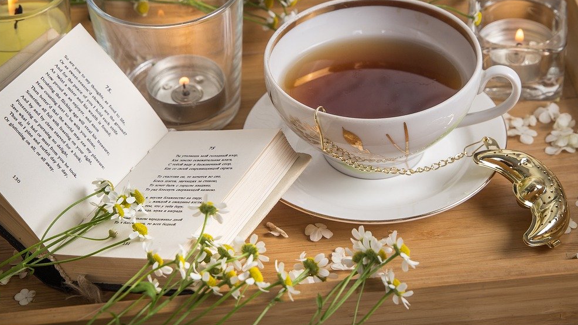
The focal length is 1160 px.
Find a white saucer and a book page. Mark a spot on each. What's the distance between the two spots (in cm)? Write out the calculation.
White saucer: at (393, 190), depth ≈ 56.0 cm
Book page: at (184, 185), depth ≈ 54.1 cm
Offset in the image plane ≈ 9.9 cm
Depth offset = 56.0 - 54.1 = 1.9 cm
Total distance = √(offset in the image plane² + depth offset²) = √(9.9² + 1.9²) = 10.1 cm
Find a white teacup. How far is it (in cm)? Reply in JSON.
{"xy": [396, 129], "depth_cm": 52.7}
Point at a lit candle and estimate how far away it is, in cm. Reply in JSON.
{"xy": [7, 28], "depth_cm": 61.1}
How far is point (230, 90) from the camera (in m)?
0.626
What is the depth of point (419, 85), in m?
0.572
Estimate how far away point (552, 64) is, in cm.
62.9
